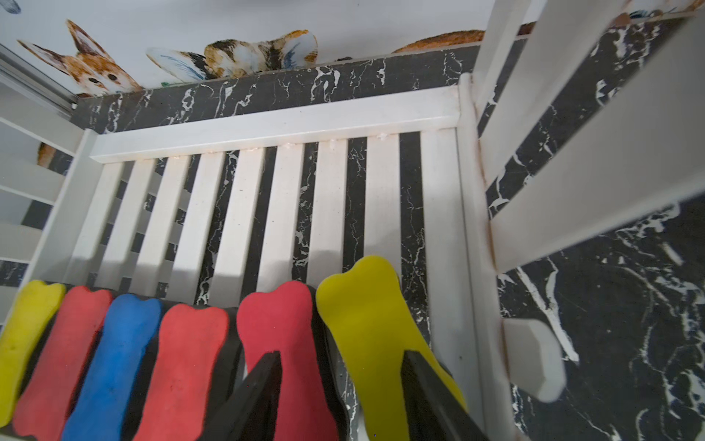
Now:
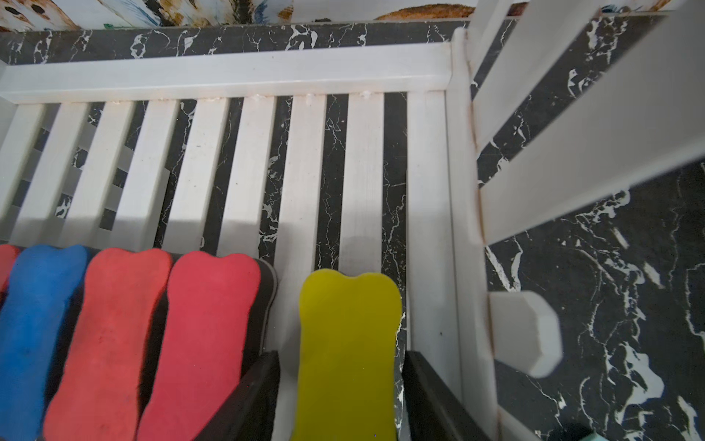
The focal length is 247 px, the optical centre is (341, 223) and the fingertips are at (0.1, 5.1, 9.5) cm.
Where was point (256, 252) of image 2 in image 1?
[290, 276]
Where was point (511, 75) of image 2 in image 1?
[512, 115]
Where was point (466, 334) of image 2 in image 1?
[484, 359]
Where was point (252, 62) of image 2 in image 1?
[283, 118]
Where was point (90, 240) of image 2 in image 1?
[158, 273]
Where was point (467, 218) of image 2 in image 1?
[479, 249]
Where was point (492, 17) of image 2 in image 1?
[493, 61]
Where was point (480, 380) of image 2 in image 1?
[497, 402]
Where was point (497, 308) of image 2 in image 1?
[509, 334]
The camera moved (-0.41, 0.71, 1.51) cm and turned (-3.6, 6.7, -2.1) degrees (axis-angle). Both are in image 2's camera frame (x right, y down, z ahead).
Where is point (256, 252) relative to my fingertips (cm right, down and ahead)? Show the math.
Same point in image 1: (290, 276)
Lens distortion: small, but non-square pixels can throw off triangulation
Estimated depth ≈ 12.2 cm
Right of the camera = (x − centre x) × depth / focal length = (256 − 341) × 12.2 / 247 = -4.2 cm
Down from the camera = (y − centre y) × depth / focal length = (252 − 223) × 12.2 / 247 = 1.4 cm
Offset = (right, down, depth) − fingertips = (-4.2, 1.4, 12.2) − (0.1, 5.1, 9.5) = (-4.3, -3.7, 2.7) cm
Is that point where the fingertips would close? no
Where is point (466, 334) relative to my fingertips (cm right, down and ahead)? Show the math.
Same point in image 1: (484, 359)
Lens distortion: small
With the camera's turn undone = (484, 359) rotated by (3.6, -6.7, 2.1) degrees = (440, 337)
Shift in x = 440 − 466 = -26 px
Pixels from centre = 440 − 341 = 99 px
Depth = (focal length × move right − pixels from centre × move ahead) / shift = (247 × (-0.41) − 99 × 1.51) / (-26) = (-101.27 − 149.49) / (-26) = -250.76 / (-26) = 9.6 cm
Right of the camera ≈ 4.9 cm
Down from the camera ≈ 4.1 cm
Offset = (right, down, depth) − fingertips = (4.9, 4.1, 9.6) − (0.1, 5.1, 9.5) = (4.8, -1.0, 0.1) cm
Is that point where the fingertips would close? maybe
